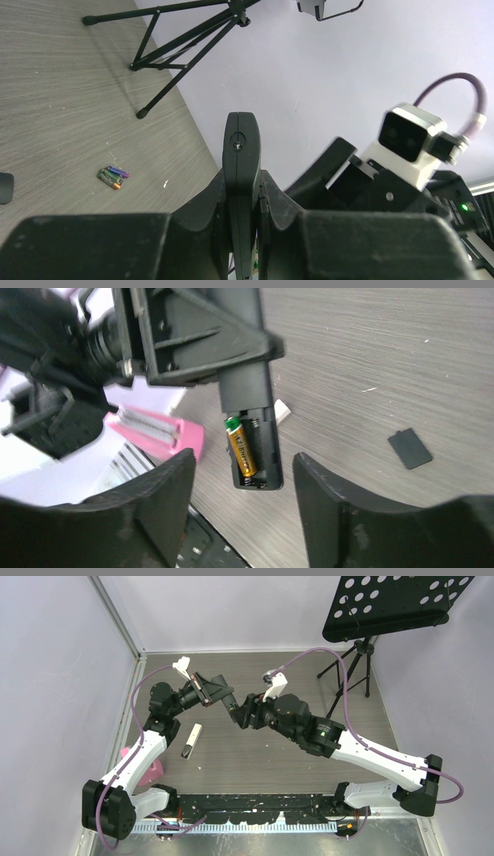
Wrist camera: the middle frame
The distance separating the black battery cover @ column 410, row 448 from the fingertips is 34 cm.
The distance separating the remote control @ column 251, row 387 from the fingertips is 5 cm.
